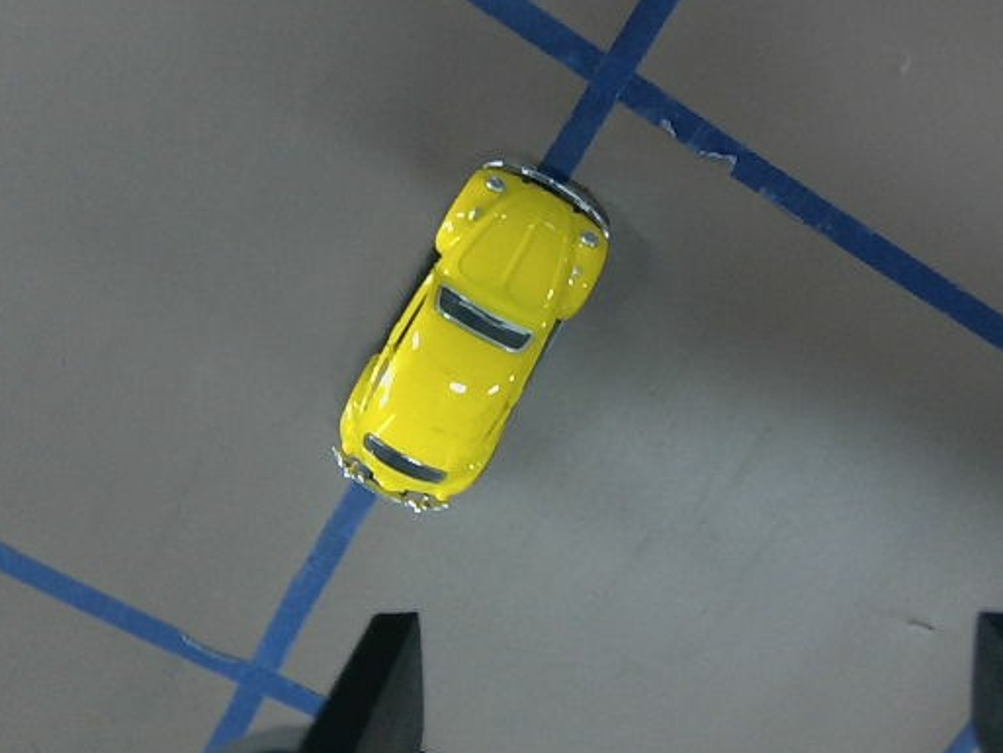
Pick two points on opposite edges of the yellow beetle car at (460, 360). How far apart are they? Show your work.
Actual size ≈ 11.1 cm
Endpoints: (389, 495), (557, 181)
Apparent size = √((557 − 389)² + (495 − 181)²) = 356 px
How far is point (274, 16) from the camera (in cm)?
26.6
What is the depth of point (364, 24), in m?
0.27
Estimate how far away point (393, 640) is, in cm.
13.4
